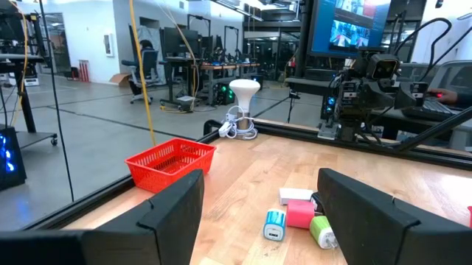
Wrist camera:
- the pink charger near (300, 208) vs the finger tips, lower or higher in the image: lower
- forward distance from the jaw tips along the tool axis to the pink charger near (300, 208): 21.5 cm
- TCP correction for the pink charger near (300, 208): right by 8.7 cm; down by 18.0 cm
